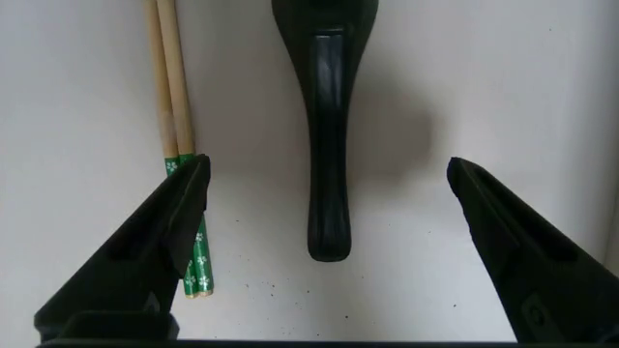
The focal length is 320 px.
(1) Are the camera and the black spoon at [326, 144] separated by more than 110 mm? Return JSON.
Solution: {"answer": true}
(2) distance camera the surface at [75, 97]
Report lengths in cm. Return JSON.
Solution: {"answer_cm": 17}
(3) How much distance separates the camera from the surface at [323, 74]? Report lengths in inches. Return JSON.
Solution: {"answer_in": 6}
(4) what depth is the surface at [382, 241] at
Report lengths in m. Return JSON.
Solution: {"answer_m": 0.18}
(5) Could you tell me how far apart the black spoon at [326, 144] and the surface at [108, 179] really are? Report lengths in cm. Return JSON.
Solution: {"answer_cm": 12}
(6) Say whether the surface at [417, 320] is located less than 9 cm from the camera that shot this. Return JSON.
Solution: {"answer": false}
